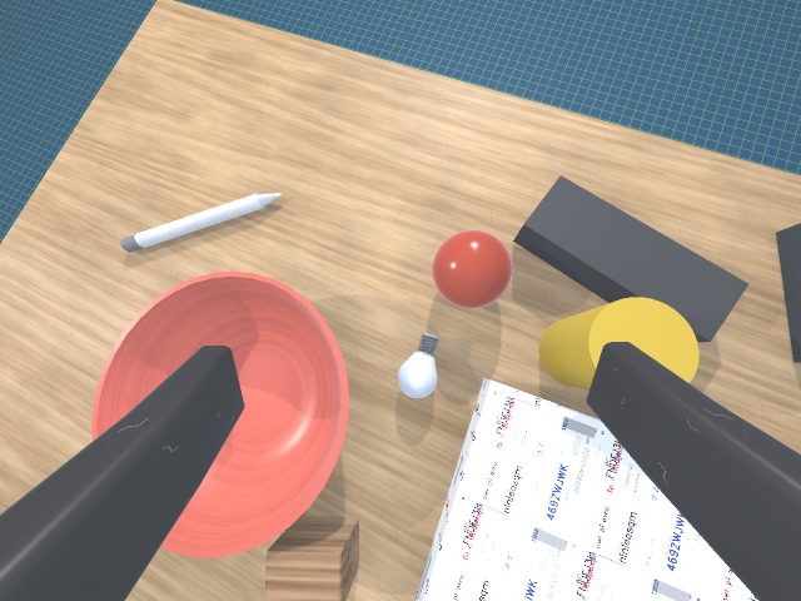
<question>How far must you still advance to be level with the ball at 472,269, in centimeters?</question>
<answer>7.7 centimeters forward.</answer>
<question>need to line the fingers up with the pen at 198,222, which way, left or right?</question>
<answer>Left for the pen at 198,222.</answer>
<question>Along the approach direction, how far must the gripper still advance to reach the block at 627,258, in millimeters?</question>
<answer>Roughly 86 millimeters.</answer>
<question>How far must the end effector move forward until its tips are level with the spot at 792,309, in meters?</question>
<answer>Still 0.077 meters.</answer>
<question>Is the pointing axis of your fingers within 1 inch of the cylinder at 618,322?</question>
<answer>No.</answer>
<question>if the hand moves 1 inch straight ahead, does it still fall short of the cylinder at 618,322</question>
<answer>Yes.</answer>
